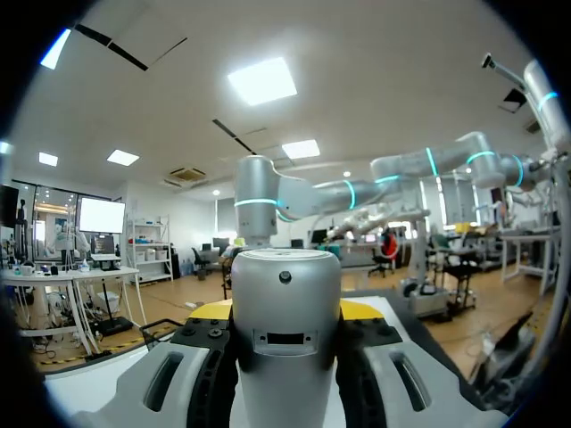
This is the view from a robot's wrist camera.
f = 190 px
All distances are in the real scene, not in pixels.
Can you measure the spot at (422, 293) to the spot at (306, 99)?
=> 2.61 meters
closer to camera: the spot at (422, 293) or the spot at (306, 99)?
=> the spot at (422, 293)
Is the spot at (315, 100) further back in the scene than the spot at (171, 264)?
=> no
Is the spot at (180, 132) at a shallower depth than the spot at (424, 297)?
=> no
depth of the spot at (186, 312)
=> 2.19 meters
